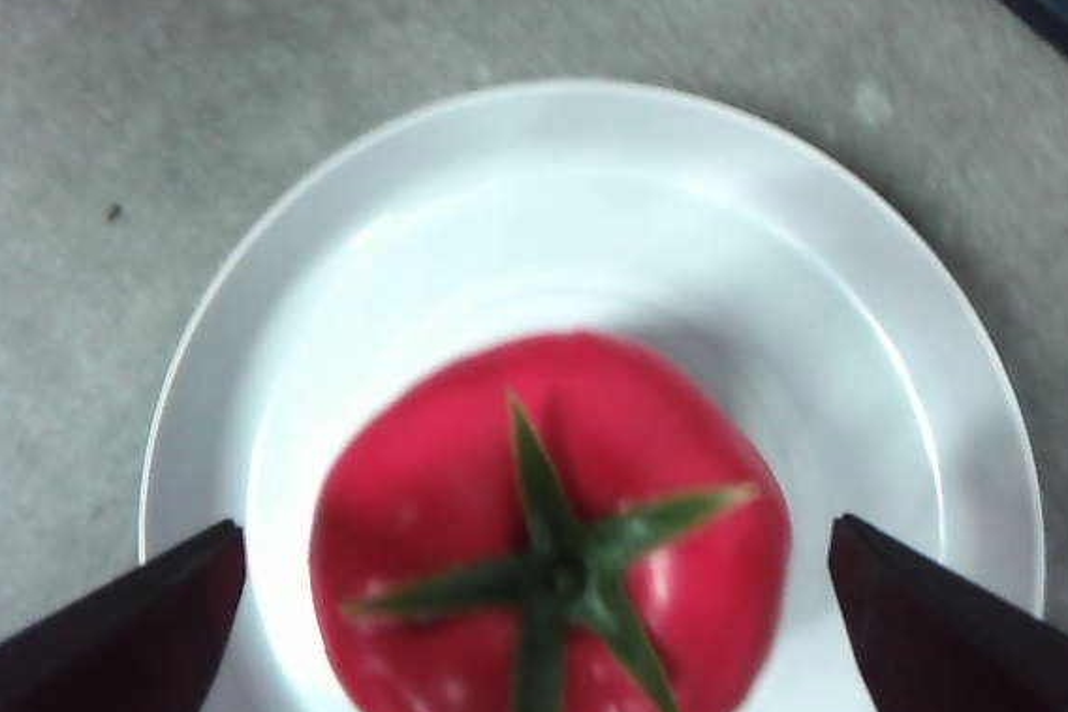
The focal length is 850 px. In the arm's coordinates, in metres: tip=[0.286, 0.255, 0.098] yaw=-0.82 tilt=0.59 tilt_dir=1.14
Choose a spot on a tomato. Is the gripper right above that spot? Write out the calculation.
Tomato: pixel (551, 635)
Spot straight below the gripper: (548, 543)
Gap right in the picture ≈ 0.000 m
Gap up in the picture ≈ -0.013 m
Picture right, in the arm's axes = (cos(yaw), sin(yaw)) = (cos(-0.82), sin(-0.82)) = (0.682, -0.731)
Picture up, in the arm's axes = (-sin(yaw), cos(yaw)) = (0.731, 0.682)
Move = gap right × picture right + gap up × picture up = 0.000 × (0.682, -0.731) + (-0.013) × (0.731, 0.682) = (-0.010, -0.009) m
Goal = tip + move = (0.286, 0.255) + (-0.010, -0.009) = (0.276, 0.246) m
Distance to move = √((-0.010)² + (-0.009)²) = 0.013 m
Lined up (within 0.02 m)? 0.013 < 0.02, so yes
